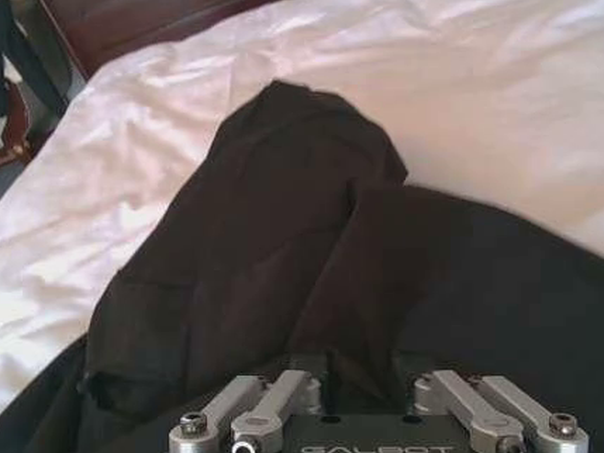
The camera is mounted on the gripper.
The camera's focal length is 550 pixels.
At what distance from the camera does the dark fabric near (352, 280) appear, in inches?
Roughly 9.8 in from the viewpoint.

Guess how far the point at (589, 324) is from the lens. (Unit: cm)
About 22.5 cm from the camera.

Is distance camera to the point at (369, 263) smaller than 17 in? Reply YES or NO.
YES

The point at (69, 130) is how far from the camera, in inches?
Approximately 44.6 in.

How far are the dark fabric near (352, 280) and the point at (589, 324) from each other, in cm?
I get 10.3 cm.

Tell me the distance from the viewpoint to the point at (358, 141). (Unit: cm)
Close to 37.8 cm.

